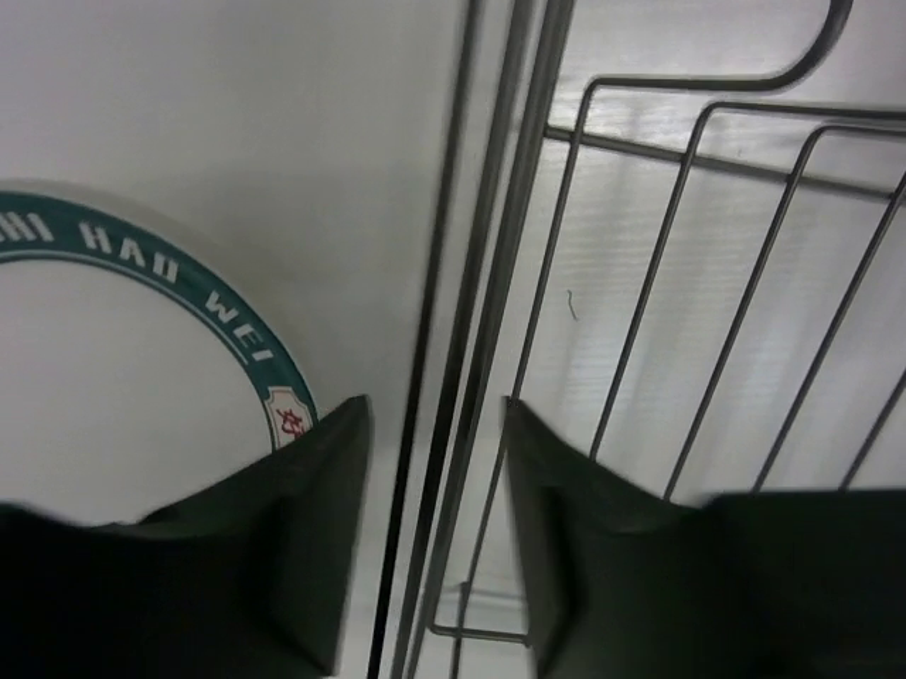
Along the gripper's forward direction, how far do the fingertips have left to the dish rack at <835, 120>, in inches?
2.6
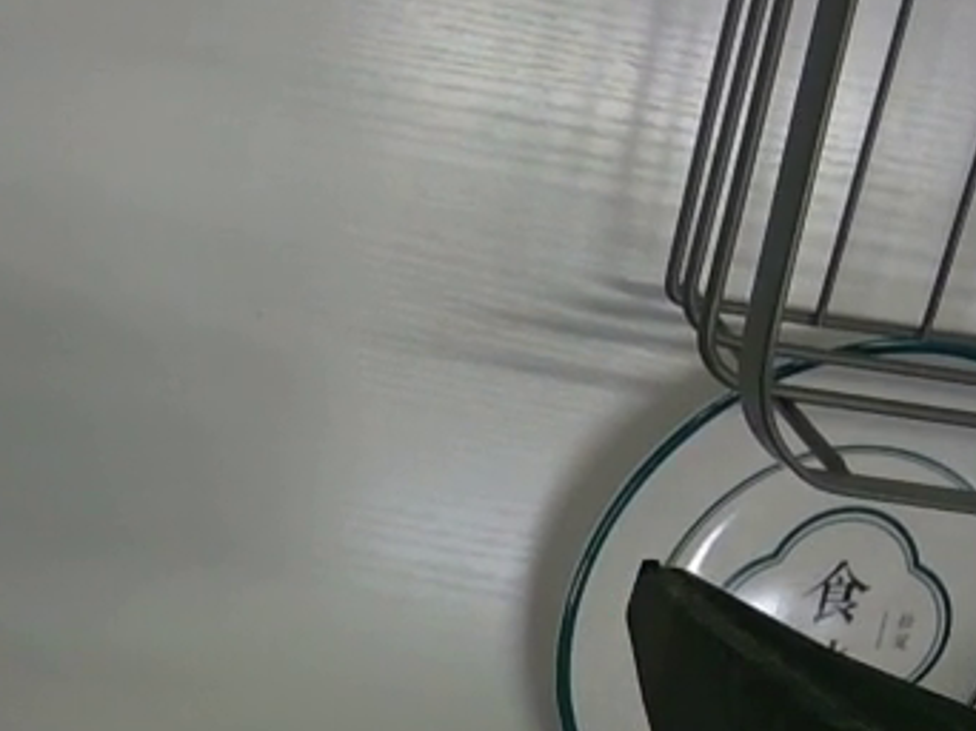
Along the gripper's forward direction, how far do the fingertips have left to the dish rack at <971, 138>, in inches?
6.7
